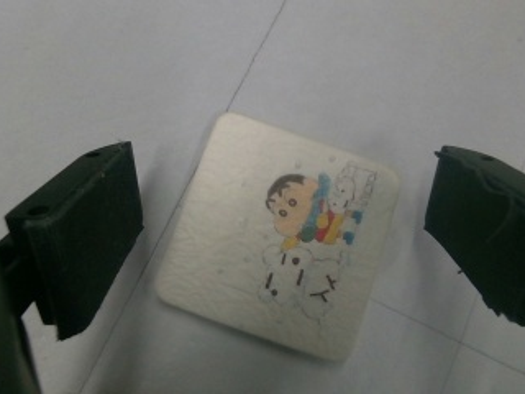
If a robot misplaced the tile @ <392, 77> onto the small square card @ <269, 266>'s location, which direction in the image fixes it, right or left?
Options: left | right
right
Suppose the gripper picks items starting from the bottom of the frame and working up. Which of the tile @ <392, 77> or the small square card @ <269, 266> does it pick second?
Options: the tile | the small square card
the tile
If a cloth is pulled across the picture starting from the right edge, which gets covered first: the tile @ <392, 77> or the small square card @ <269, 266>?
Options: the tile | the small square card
the tile
